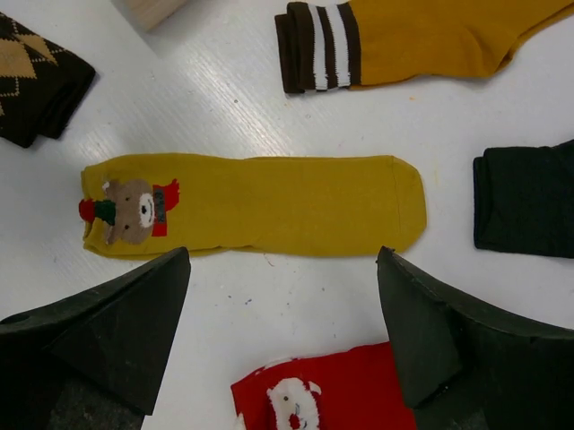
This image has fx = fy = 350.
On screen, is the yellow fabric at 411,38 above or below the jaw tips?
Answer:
above
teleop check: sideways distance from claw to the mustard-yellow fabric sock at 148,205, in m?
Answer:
0.115 to the left
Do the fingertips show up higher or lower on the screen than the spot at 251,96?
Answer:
lower
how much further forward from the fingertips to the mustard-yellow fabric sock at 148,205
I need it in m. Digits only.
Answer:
0.107
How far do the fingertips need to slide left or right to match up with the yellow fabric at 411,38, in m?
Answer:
0.103 to the right
